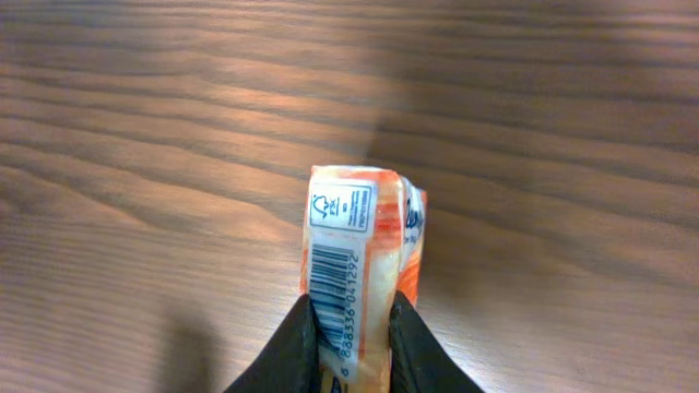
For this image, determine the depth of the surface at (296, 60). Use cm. Around 15.0 centimeters
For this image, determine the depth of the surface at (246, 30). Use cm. Around 15.6 centimeters
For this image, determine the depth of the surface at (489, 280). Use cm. Around 12.9 centimeters
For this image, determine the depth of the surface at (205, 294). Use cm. Around 15.0 centimeters
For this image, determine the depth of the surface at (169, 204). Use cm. Around 15.6 centimeters
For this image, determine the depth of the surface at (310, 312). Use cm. Around 8.1 centimeters
